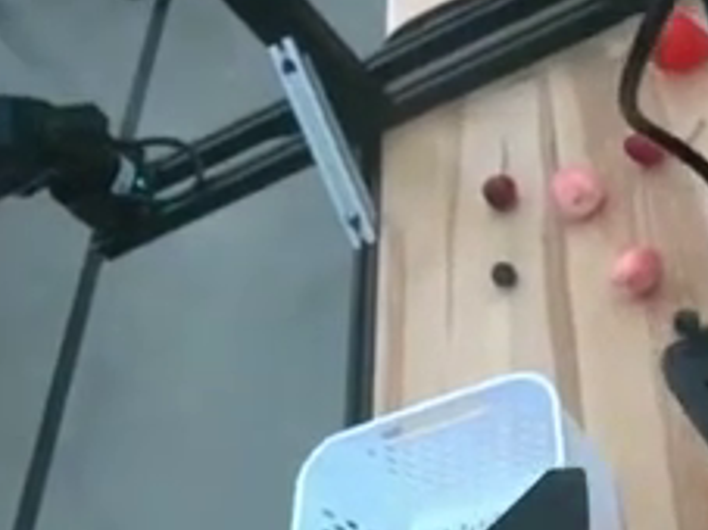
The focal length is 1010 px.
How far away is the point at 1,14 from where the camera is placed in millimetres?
4251

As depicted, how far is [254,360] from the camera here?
6.676 feet

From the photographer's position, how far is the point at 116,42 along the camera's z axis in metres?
3.473

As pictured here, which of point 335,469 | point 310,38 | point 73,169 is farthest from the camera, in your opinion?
point 73,169

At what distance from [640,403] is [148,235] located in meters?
0.520

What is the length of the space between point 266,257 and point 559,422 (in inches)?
69.99

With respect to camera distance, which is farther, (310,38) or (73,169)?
(73,169)

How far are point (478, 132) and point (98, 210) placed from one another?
0.336 metres

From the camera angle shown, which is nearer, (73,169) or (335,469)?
(335,469)

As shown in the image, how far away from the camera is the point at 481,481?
1.762 ft

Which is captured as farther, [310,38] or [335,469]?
[310,38]

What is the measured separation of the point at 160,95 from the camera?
308.3 centimetres

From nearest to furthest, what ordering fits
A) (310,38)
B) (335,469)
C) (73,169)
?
(335,469) → (310,38) → (73,169)

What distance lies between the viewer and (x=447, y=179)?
2.397 ft

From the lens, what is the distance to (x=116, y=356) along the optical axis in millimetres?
2322

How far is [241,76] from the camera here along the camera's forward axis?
287.8 cm

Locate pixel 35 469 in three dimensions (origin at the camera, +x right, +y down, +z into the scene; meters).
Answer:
(-0.638, 0.428, 2.255)

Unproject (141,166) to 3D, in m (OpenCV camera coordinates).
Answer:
(-0.169, -0.080, 0.908)

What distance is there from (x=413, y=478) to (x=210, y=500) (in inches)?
54.99

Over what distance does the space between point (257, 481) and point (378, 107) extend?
115.8 cm

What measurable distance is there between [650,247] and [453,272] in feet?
0.503

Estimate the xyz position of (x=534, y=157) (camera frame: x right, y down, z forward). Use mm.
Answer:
(125, -73, 688)

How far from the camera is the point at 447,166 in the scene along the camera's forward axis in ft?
2.421
